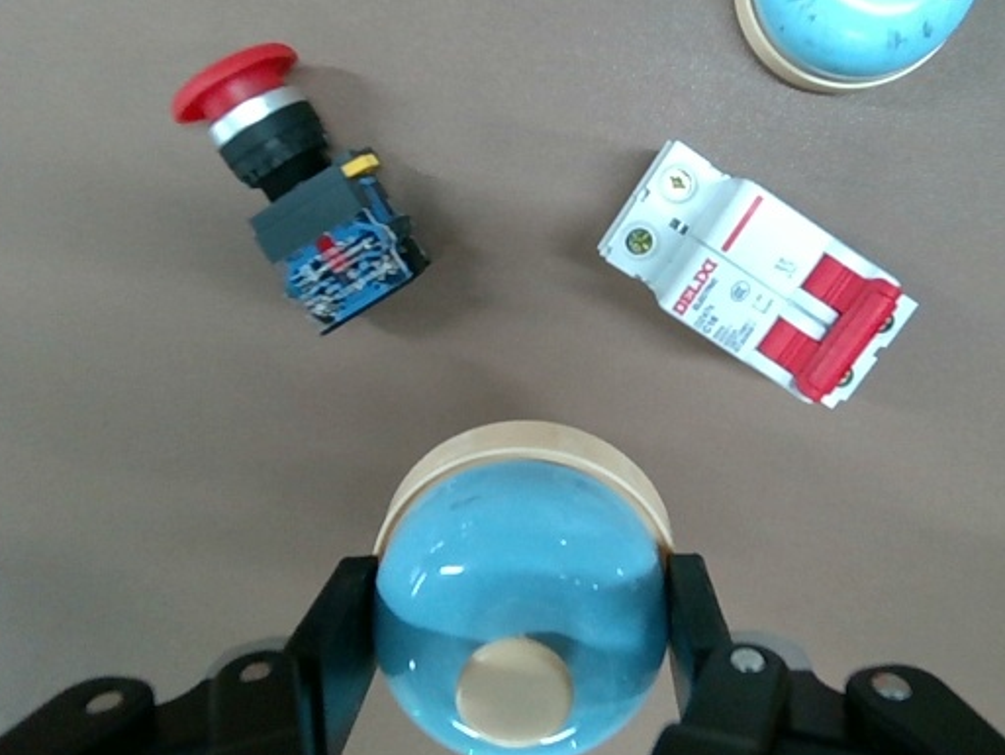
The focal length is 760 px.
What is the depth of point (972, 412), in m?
0.244
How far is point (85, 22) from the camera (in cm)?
22.9
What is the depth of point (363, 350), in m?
0.247
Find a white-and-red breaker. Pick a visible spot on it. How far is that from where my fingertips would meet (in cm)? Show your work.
Where the fingertips would meet: pixel (520, 589), depth ≈ 16.4 cm
White-and-red breaker: pixel (737, 265), depth ≈ 17.3 cm
Ahead = object depth - fingertip depth = 17.3 - 16.4 = 0.9 cm
Right of the fingertips ≈ 4.9 cm
Down from the fingertips ≈ -7.0 cm
Distance = √(ahead² + right² + down²) = √(0.9² + 4.9² + (-7.0)²) = 8.6 cm
